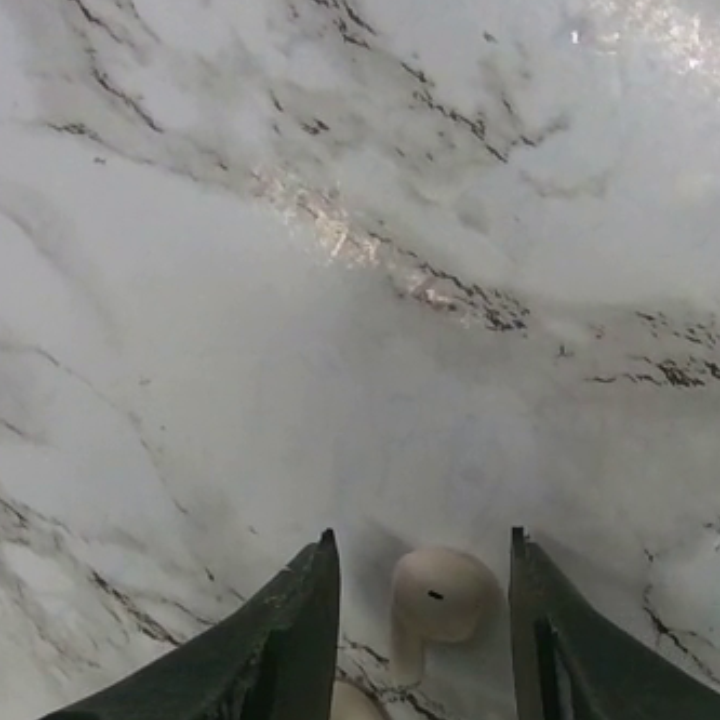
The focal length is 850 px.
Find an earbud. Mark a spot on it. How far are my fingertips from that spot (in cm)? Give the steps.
Where the fingertips would meet: at (423, 566), depth ≈ 14.9 cm
Earbud: at (444, 600), depth ≈ 15.7 cm
Ahead = object depth − fingertip depth = 15.7 − 14.9 = 0.8 cm
Right of the fingertips ≈ 0.4 cm
Down from the fingertips ≈ 0.7 cm
Distance = √(ahead² + right² + down²) = √(0.8² + 0.4² + 0.7²) = 1.1 cm
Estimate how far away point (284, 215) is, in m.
0.150
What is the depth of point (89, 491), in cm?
18.0
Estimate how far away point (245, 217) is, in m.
0.152
